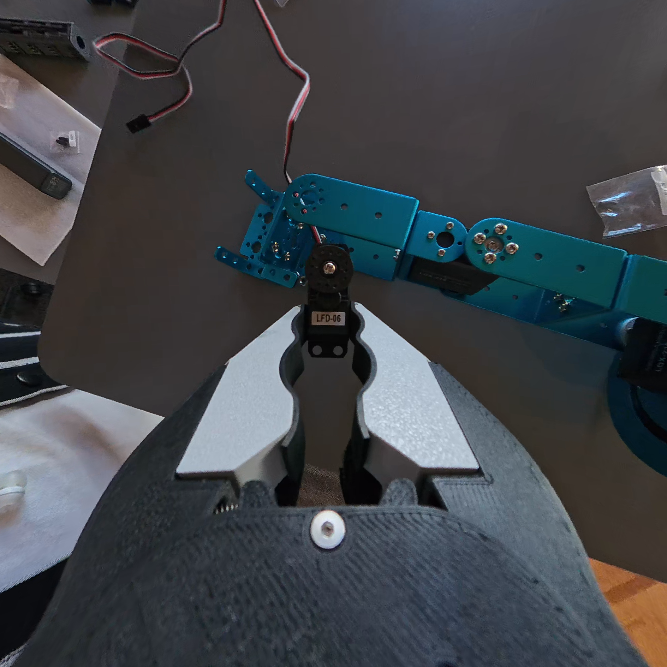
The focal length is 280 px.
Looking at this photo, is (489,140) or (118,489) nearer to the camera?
(118,489)

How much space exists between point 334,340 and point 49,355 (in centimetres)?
21.2

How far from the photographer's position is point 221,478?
6.3cm

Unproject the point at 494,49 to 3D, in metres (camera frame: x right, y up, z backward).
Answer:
(0.108, 0.191, -0.191)

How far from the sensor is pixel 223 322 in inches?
7.80

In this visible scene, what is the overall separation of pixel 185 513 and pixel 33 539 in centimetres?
19.3

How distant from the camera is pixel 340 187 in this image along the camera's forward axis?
5.40 inches

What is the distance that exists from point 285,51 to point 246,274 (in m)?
0.154

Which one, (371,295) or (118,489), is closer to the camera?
(118,489)

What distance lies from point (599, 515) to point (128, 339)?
1.142 feet

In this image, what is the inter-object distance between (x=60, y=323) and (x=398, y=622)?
0.260 metres

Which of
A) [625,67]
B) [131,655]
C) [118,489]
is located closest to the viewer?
[131,655]

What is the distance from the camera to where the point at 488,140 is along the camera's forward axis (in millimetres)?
193

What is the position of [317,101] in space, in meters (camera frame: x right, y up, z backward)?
(-0.011, 0.159, -0.193)

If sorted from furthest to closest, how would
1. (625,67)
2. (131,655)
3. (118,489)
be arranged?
1. (625,67)
2. (118,489)
3. (131,655)

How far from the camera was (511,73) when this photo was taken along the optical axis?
191mm

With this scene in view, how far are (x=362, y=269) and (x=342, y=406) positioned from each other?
94 millimetres

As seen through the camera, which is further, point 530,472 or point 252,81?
point 252,81

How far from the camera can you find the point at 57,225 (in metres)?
0.540

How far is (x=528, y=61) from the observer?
191 millimetres

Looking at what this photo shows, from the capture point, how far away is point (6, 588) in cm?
14.5

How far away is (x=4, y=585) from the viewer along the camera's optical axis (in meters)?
0.145

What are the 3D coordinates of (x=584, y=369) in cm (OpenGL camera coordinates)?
(17.1, -2.5, -19.5)
